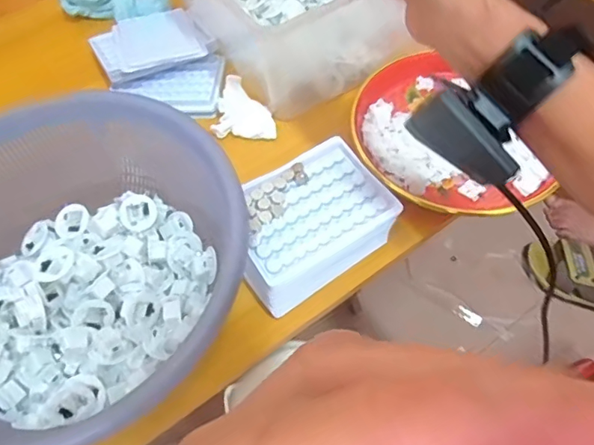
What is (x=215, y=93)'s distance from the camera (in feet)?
1.86

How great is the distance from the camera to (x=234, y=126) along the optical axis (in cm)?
54.4

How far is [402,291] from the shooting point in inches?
38.86

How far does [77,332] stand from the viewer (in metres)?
0.38

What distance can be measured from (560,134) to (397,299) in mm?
723

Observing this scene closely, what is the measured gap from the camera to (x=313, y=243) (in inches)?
16.06

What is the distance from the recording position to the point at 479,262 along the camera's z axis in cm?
100.6

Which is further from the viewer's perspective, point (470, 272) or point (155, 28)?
point (470, 272)

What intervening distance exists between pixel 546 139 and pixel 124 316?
12.70 inches

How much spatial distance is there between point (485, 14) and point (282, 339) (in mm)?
321

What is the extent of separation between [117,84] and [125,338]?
312 millimetres

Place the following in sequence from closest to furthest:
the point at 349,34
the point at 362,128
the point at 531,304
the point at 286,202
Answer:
the point at 286,202 < the point at 362,128 < the point at 349,34 < the point at 531,304

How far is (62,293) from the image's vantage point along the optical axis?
416mm

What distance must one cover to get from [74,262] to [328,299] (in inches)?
9.01

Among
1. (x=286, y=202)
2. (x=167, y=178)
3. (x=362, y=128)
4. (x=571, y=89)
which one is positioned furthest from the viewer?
(x=362, y=128)

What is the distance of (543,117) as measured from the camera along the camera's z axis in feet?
0.95

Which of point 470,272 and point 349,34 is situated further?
point 470,272

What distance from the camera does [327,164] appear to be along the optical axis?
1.467 feet

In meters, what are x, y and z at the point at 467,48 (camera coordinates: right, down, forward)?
(0.101, -0.103, 0.296)

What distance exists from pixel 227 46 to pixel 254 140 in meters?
0.14

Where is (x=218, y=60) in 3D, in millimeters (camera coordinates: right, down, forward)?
(-94, -193, 594)

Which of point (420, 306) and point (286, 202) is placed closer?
point (286, 202)

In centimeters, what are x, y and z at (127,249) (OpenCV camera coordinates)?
(-14.7, 2.3, 43.3)
